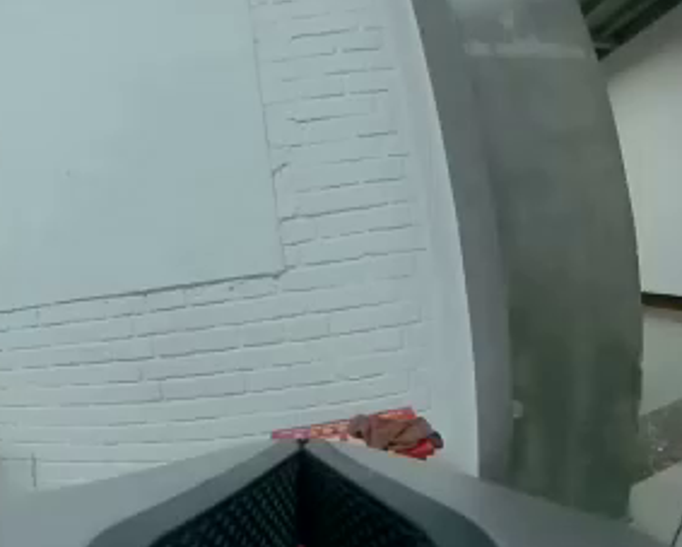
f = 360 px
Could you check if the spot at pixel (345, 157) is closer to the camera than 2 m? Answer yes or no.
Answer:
yes
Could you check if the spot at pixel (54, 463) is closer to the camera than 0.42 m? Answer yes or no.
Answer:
no
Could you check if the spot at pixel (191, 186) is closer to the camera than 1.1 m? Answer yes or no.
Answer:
yes
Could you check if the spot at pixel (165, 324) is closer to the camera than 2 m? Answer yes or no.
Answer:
yes
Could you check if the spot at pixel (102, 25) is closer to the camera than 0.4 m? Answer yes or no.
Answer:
no
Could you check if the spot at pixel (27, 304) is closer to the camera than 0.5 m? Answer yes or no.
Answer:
no
